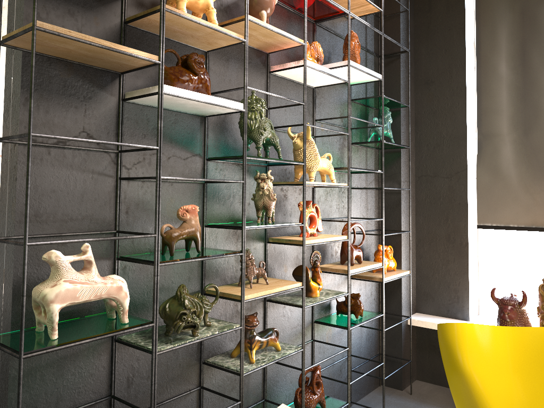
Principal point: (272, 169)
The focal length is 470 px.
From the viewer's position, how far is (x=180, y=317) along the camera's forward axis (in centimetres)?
188

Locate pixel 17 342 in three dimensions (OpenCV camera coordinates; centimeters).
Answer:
(-82, 56, 152)

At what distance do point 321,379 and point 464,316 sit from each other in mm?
1577

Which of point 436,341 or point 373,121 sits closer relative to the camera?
point 373,121

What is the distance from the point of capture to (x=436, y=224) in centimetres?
394

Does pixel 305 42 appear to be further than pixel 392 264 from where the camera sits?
No

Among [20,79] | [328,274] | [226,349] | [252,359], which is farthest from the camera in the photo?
[328,274]

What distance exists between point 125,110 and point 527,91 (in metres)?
3.01

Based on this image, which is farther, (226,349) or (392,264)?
(392,264)

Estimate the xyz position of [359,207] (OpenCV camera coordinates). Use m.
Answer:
(0.68, 0.30, 3.65)

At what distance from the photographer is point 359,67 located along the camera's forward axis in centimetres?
316

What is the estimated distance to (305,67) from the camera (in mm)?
2640

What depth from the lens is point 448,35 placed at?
3.97 m

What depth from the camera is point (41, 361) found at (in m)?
1.72

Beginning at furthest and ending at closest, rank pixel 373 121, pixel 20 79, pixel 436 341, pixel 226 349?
pixel 436 341, pixel 373 121, pixel 226 349, pixel 20 79

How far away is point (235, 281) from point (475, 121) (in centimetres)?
265

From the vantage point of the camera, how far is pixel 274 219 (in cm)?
254

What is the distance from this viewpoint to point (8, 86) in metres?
1.72

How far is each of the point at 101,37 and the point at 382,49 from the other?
2148 mm

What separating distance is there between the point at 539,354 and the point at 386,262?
4.28 ft

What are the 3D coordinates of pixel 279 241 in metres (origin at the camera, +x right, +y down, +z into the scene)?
(0.04, 0.42, 2.71)

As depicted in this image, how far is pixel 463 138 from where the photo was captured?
3.85 metres

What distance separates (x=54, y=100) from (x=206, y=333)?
114 centimetres
